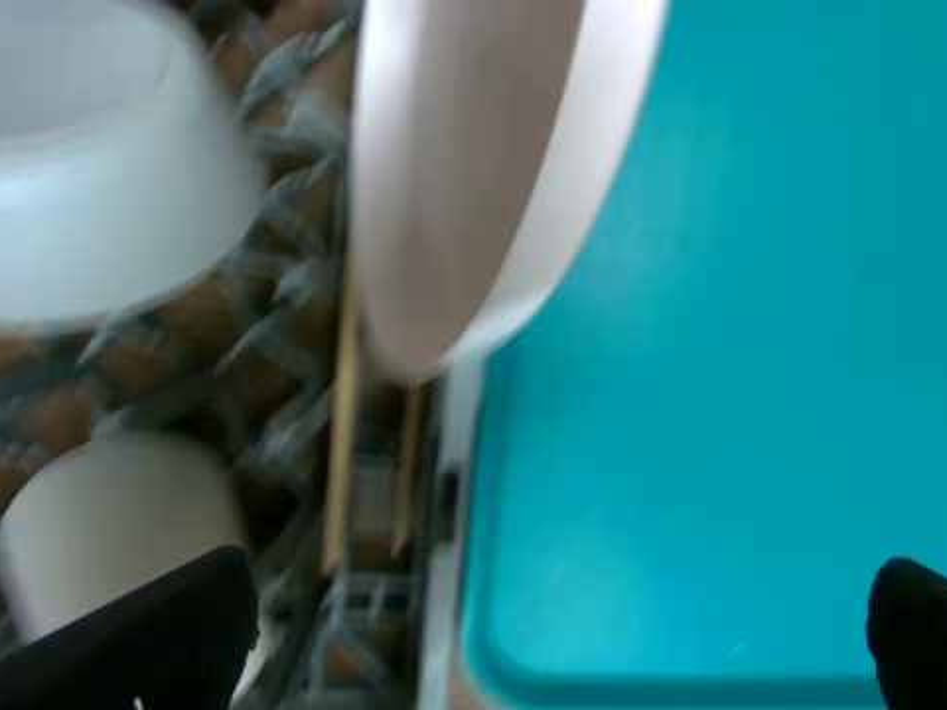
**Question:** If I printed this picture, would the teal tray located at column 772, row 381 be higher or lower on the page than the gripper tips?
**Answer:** Higher.

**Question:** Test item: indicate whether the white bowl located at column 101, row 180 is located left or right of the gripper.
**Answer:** Left.

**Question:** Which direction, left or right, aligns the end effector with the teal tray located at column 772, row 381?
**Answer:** Right.

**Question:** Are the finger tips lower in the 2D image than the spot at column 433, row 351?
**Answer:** Yes.

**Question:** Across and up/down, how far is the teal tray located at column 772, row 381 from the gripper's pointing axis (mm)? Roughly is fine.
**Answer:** 107 millimetres right; 86 millimetres down.

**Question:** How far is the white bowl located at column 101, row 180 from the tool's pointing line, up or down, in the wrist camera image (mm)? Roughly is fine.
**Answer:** 40 millimetres up.

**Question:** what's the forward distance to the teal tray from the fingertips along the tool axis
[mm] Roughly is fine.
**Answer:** 223 millimetres.

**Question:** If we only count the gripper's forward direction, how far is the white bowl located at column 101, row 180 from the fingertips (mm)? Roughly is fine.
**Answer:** 100 millimetres.

